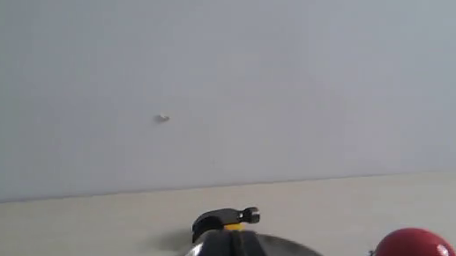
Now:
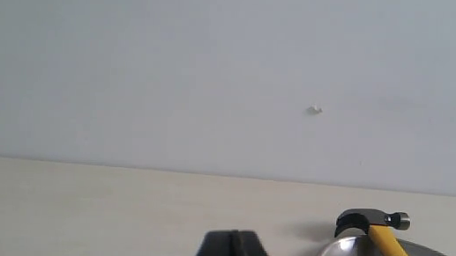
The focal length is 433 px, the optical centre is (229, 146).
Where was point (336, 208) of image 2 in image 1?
[194, 212]
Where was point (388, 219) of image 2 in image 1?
[240, 216]
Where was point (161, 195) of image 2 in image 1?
[1, 233]
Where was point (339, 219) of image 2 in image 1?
[194, 225]
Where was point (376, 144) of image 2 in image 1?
[225, 143]
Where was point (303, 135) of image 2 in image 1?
[155, 143]
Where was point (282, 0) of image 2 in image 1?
[111, 10]
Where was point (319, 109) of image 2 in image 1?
[167, 117]
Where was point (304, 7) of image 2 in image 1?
[135, 16]
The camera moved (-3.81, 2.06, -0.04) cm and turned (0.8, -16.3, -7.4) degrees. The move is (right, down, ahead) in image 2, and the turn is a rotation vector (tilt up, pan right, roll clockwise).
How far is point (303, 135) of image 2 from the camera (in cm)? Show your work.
In image 1: (155, 143)
Lens distortion: small
With the camera's turn undone = (155, 143) rotated by (-0.8, 16.3, 7.4) degrees = (279, 148)
Shift in x = 279 - 303 = -24 px
Pixels from centre = 279 - 229 = 50 px
Depth = (focal length * move right - pixels from centre * move ahead) / shift = (433 * (-3.81) - 50 * (-0.04)) / (-24) = (-1649.73 - (-2)) / (-24) = -1647.73 / (-24) = 68.7 cm
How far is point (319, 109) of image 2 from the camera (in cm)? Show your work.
In image 1: (167, 117)
Lens distortion: small
With the camera's turn undone = (167, 117) rotated by (-0.8, 16.3, 7.4) degrees = (295, 123)
Shift in x = 295 - 319 = -24 px
Pixels from centre = 295 - 229 = 66 px
Depth = (focal length * move right - pixels from centre * move ahead) / shift = (433 * (-3.81) - 66 * (-0.04)) / (-24) = (-1649.73 - (-2.64)) / (-24) = -1647.09 / (-24) = 68.6 cm
